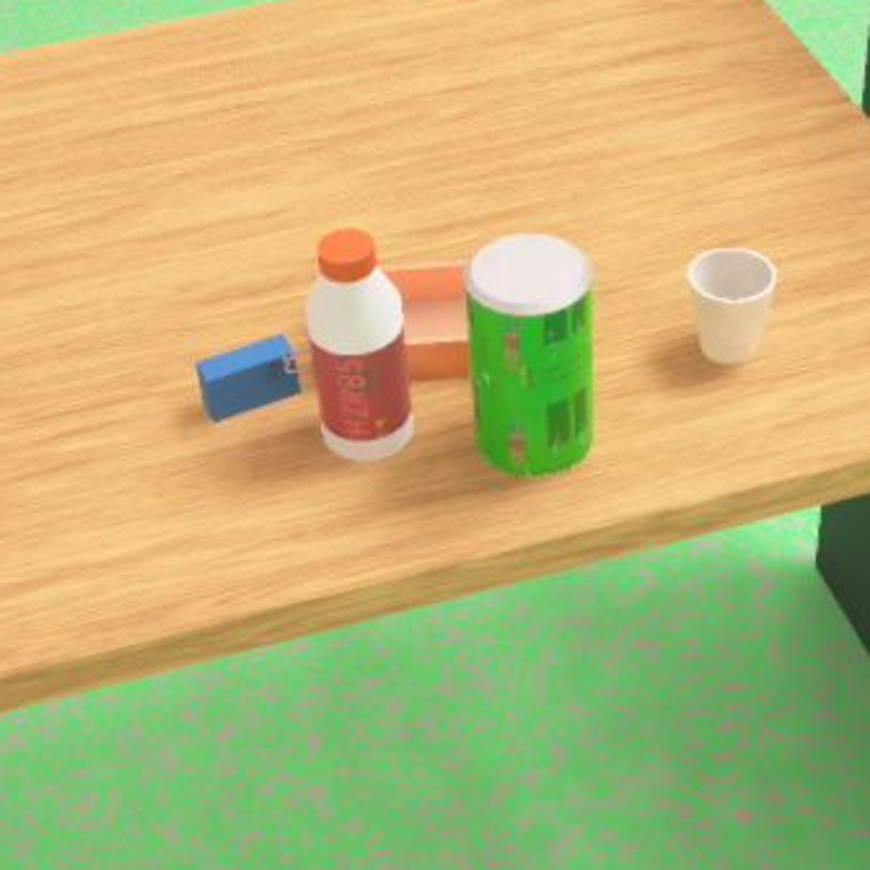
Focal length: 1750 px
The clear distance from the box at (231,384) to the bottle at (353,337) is 2.6 centimeters.
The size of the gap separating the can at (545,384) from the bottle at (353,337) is 3.6 centimeters.
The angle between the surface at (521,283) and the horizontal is 0°.
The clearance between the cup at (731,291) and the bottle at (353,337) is 16.7 centimeters.
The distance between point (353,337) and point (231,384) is 10.9 centimeters.
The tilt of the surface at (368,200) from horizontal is 0°.
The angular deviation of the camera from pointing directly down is 47°.
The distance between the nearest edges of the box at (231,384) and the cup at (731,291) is 22.7 centimeters.
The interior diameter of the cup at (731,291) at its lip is 4.6 centimeters.
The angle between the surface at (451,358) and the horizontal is 90°.
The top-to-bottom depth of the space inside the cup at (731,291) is 5.1 centimeters.
